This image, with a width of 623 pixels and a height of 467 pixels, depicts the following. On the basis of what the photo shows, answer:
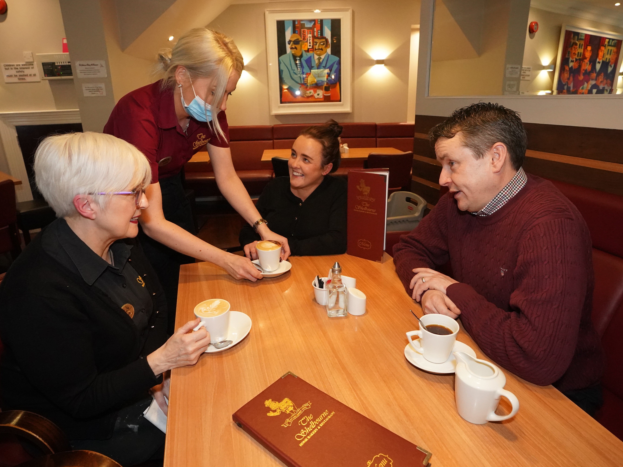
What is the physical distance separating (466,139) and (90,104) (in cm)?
417

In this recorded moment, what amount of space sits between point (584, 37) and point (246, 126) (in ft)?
18.1

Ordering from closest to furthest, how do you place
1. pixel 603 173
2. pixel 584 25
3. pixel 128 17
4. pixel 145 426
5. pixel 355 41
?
pixel 145 426 < pixel 603 173 < pixel 584 25 < pixel 128 17 < pixel 355 41

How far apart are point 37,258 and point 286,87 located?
254 inches

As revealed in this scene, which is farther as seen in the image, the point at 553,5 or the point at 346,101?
the point at 346,101

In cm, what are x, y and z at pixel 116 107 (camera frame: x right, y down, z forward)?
(-85, -55, 167)

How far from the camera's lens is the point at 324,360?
1.08 meters

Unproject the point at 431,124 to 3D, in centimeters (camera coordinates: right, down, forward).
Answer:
(87, -79, 285)

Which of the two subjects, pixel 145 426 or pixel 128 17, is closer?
pixel 145 426

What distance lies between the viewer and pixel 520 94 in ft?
6.74

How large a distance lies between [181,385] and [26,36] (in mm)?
5872

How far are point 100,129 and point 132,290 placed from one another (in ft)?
11.6

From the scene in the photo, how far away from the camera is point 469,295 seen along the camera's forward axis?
123 cm

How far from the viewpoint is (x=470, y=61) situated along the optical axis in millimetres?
2827

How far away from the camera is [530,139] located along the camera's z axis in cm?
194

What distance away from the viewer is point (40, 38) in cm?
491

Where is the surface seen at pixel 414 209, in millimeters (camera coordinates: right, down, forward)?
(753, -179, 2872)

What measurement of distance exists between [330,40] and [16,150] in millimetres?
5138

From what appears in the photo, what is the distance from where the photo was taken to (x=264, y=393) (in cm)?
93

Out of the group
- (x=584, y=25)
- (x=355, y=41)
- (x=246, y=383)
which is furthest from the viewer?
(x=355, y=41)

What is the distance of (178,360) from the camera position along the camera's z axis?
107 centimetres

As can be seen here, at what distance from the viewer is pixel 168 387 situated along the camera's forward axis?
1.34 m
